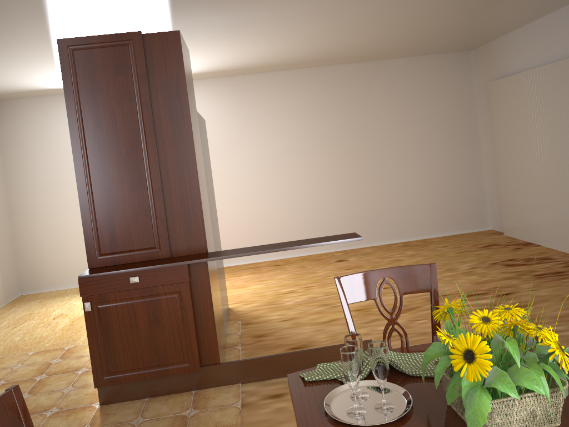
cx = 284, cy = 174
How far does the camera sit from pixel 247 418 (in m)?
2.59

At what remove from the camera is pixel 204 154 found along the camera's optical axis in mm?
3893

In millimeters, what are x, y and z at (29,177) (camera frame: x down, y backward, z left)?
(37, -6190, 3211)

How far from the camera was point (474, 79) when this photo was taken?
668 centimetres

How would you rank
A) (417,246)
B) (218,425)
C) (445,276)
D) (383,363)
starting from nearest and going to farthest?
(383,363), (218,425), (445,276), (417,246)

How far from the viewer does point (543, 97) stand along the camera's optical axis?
5.15 meters

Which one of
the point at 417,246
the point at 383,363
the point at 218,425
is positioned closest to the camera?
the point at 383,363

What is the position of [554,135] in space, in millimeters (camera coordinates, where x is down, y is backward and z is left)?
(-397, -5032, -2770)

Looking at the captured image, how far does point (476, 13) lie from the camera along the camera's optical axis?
4.60 m

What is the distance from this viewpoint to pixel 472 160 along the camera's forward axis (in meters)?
6.71

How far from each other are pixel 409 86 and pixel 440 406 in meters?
5.91

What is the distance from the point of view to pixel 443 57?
6628mm

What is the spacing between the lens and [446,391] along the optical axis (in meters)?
1.09

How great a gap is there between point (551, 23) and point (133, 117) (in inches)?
169

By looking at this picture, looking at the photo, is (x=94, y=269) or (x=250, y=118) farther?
(x=250, y=118)

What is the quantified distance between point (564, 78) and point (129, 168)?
4.18 metres

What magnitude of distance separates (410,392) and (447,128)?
5.93 metres

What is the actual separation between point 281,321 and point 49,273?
146 inches

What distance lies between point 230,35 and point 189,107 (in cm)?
150

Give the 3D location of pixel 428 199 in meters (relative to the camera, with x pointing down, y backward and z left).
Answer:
(0.34, -6.67, -1.95)

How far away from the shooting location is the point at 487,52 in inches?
247

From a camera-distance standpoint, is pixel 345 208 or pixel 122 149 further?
pixel 345 208
